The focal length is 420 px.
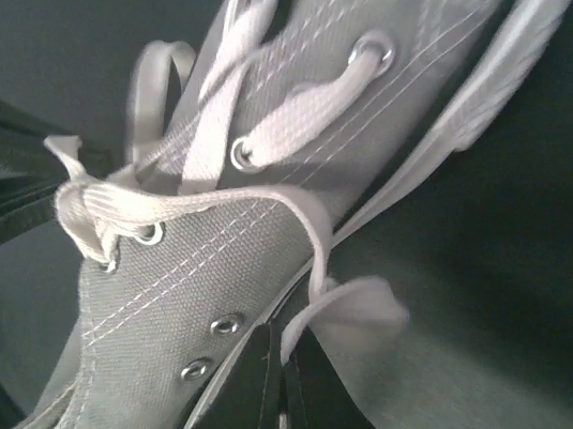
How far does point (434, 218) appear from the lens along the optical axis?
12.4cm

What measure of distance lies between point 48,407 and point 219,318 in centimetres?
6.9

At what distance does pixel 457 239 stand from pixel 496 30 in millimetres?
57

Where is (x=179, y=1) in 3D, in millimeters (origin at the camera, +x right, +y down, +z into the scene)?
(-46, -92, 175)

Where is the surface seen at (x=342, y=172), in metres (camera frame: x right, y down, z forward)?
(0.013, -0.009, 0.095)

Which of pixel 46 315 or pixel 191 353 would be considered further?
pixel 46 315

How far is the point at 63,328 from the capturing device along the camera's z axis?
227 mm

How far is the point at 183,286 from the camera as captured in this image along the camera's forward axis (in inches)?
3.98

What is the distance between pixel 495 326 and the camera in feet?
0.38

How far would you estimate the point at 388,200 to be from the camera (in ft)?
0.36

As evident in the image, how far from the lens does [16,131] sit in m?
0.14

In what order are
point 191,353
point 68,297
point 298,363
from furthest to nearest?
1. point 68,297
2. point 191,353
3. point 298,363

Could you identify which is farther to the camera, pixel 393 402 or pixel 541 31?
pixel 393 402

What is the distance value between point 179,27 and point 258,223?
122 millimetres

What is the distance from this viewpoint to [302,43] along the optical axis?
85 millimetres

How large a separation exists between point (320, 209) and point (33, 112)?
0.728 feet

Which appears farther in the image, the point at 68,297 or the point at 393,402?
the point at 68,297

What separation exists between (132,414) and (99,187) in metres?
0.07

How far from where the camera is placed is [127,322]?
10.6 cm

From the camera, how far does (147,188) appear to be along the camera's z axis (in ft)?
0.32

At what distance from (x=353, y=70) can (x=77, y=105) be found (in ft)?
0.61

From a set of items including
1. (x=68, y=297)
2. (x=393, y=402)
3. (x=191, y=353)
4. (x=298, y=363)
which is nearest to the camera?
(x=298, y=363)

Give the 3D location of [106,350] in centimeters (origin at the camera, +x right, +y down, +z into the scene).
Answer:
(-4.7, 3.6, 10.9)
